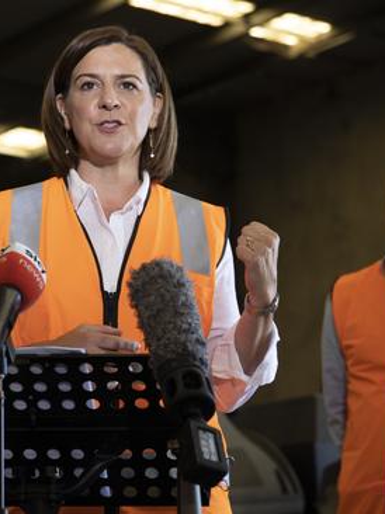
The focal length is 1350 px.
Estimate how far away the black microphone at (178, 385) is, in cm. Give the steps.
Opposite edges: (154, 259), (219, 482)
True span parallel to the image plane ≈ 31.8 cm
Span in pixels = √((219 − 154)² + (482 − 259)²) = 232 px
Depth = focal length × true span ÷ span in pixels = 1350 × 31.8 ÷ 232 = 185.0 cm
